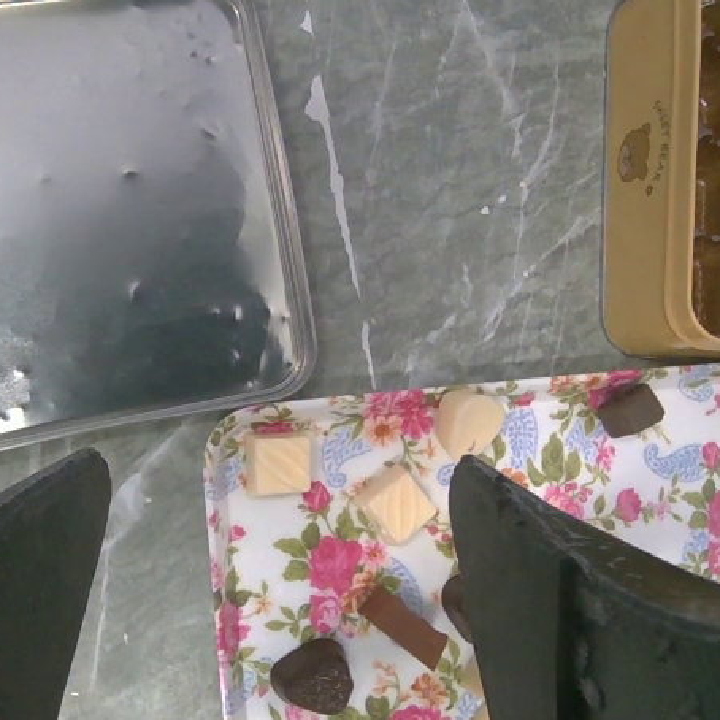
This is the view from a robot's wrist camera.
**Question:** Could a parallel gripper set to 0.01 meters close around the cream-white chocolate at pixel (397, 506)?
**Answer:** no

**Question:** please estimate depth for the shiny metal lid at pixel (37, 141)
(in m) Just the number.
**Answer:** 0.280

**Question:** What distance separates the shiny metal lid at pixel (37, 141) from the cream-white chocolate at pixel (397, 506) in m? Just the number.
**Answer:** 0.214

